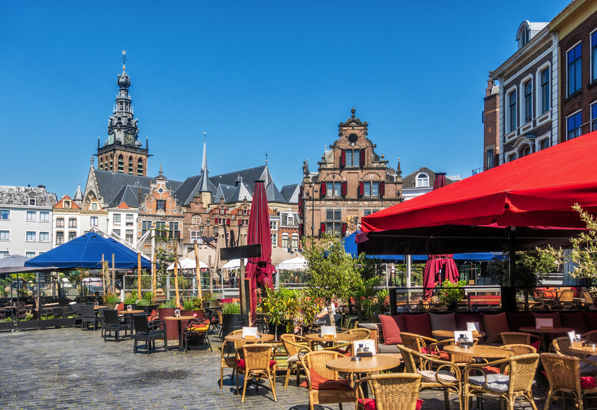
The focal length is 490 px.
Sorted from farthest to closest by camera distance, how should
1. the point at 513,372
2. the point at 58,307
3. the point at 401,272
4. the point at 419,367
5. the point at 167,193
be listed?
the point at 167,193 → the point at 401,272 → the point at 58,307 → the point at 419,367 → the point at 513,372

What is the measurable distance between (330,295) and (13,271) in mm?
12448

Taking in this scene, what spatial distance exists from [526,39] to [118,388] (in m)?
24.2

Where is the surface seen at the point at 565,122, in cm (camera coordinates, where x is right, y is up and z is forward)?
(1071, 332, 1978)

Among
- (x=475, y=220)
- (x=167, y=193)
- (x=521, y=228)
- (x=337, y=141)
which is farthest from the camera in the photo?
(x=167, y=193)

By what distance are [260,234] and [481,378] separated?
5.49m

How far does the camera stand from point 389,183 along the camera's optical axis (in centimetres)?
4331

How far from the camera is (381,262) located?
1565cm

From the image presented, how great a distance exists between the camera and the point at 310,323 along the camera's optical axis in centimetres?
814

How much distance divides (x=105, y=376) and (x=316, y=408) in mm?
3657

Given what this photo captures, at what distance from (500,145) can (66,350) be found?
74.2 ft

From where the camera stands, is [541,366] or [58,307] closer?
[541,366]

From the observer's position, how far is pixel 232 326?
9.38m

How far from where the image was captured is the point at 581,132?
18.6 meters

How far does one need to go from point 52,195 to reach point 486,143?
5504cm

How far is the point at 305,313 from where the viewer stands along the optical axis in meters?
8.00

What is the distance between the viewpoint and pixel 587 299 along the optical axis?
12422 millimetres

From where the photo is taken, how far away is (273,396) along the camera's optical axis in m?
6.27

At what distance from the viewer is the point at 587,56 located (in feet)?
59.7

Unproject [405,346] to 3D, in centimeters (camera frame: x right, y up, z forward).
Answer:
(138, -182, 638)

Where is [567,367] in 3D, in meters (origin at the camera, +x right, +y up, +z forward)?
(2.54, -1.53, 4.65)

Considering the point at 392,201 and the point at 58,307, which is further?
the point at 392,201
